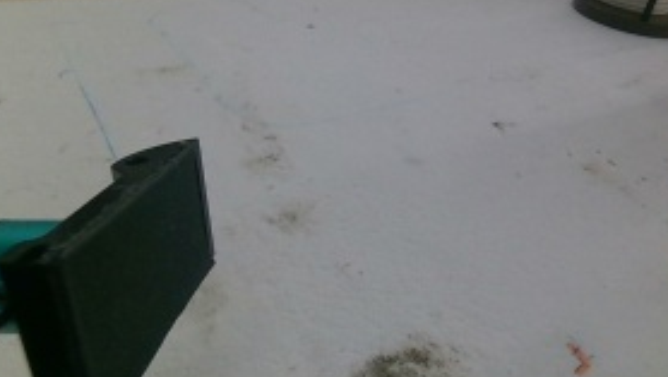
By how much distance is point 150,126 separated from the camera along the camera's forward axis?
24.0 cm

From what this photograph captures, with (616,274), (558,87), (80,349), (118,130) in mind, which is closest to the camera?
(80,349)

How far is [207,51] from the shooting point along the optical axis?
30.8 centimetres

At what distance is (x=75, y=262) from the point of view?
0.215 ft

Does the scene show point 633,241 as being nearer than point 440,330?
No

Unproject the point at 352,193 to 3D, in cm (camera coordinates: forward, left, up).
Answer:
(20.9, -0.8, -0.2)

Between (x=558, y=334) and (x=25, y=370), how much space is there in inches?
5.71

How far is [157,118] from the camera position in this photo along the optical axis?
0.246 m

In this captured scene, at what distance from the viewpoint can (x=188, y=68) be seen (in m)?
0.289

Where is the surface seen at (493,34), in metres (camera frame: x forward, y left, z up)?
(0.369, -0.118, 0.114)

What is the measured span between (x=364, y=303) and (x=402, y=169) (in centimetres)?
7.6

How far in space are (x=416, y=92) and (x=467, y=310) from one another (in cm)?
15.1

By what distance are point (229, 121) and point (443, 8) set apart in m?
0.239

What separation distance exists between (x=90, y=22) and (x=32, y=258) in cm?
30.7

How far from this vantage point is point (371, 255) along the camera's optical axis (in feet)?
0.599

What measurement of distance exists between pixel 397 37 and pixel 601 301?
0.763 ft

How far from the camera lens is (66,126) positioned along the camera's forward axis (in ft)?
0.776

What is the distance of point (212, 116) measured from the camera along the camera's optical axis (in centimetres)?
25.0

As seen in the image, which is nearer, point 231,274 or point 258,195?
point 231,274

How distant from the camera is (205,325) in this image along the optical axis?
15.7 centimetres

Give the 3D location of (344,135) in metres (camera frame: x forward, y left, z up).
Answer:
(0.244, -0.006, 0.025)

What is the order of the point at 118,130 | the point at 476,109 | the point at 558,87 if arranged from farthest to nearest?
the point at 558,87 → the point at 476,109 → the point at 118,130

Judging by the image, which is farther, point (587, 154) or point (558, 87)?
point (558, 87)
